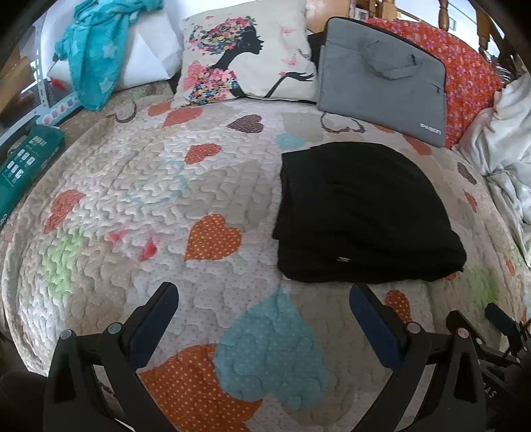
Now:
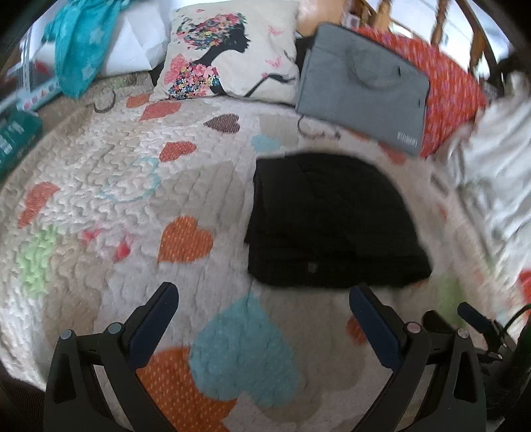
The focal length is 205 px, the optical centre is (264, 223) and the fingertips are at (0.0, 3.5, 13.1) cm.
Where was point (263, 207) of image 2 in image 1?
[291, 201]
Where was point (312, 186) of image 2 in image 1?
[338, 178]
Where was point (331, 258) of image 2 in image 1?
[362, 251]
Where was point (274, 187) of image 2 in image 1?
[300, 180]
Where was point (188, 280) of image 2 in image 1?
[216, 277]
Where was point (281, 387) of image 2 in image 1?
[310, 388]
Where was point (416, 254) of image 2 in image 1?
[447, 245]
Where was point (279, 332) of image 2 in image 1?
[309, 331]
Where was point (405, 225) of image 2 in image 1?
[435, 216]
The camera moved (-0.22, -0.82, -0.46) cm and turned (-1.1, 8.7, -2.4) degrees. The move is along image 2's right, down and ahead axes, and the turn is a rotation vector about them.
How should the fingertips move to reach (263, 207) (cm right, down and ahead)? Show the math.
Same point in image 1: (291, 201)
Lens distortion: small
Corrected for the turn = (291, 201) rotated by (1.1, -8.7, 2.4) degrees = (261, 198)
Disparity in y = 198 − 207 = -9 px, too small to triangulate
Depth ≈ 18.9 cm
Right of the camera = (x − centre x) × depth ÷ focal length = (263 − 264) × 18.9 ÷ 205 = -0.1 cm
Down from the camera = (y − centre y) × depth ÷ focal length = (207 − 223) × 18.9 ÷ 205 = -1.5 cm
Offset = (right, down, depth) − fingertips = (-0.1, -1.5, 18.9) − (0.0, 3.5, 13.1) = (-0.1, -5.0, 5.8) cm
Is that point where the fingertips would close? no
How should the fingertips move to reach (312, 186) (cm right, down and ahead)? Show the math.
Same point in image 1: (338, 178)
Lens distortion: small
Corrected for the turn = (338, 178) rotated by (1.1, -8.7, 2.4) degrees = (306, 178)
Disparity in y = 178 − 186 = -8 px, too small to triangulate
Depth ≈ 20.3 cm
Right of the camera ≈ 4.9 cm
Down from the camera ≈ -3.8 cm
Offset = (right, down, depth) − fingertips = (4.9, -3.8, 20.3) − (0.0, 3.5, 13.1) = (4.9, -7.3, 7.2) cm
Is that point where the fingertips would close? no
